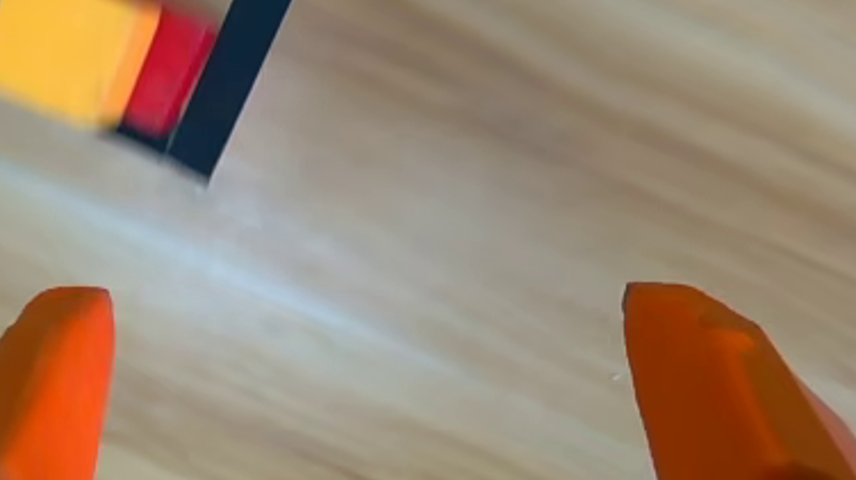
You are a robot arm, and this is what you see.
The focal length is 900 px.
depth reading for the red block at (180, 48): 32 centimetres
